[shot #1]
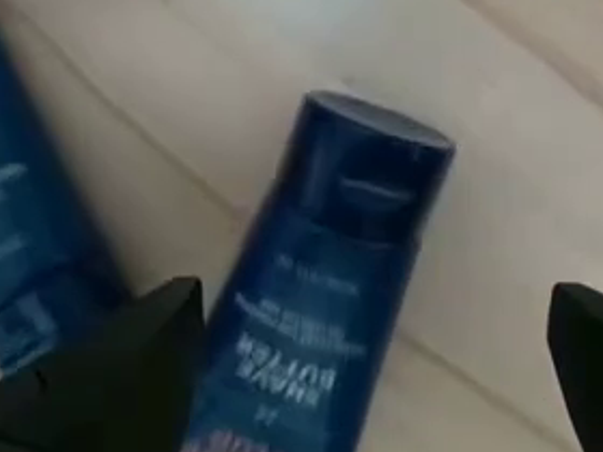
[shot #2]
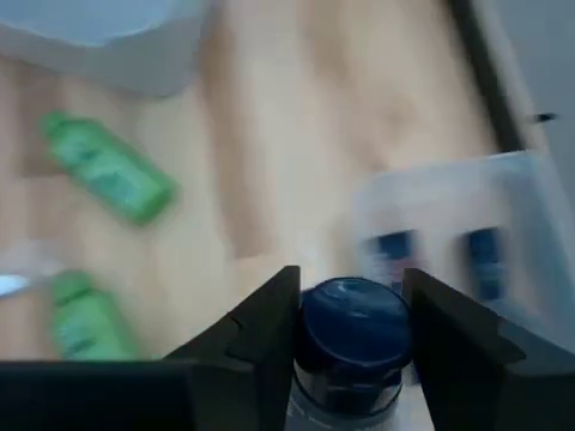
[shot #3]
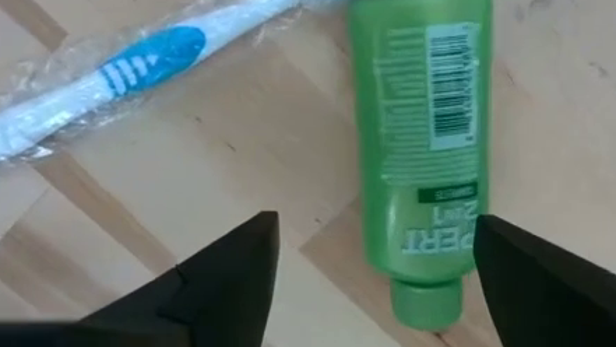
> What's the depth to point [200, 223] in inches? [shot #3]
roughly 6 inches
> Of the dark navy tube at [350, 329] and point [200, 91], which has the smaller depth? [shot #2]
the dark navy tube at [350, 329]
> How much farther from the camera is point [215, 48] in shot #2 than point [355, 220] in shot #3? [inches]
6 inches
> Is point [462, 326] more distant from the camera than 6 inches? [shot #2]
nope
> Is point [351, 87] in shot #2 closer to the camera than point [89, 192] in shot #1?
nope
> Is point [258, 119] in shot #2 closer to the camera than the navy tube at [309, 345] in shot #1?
nope
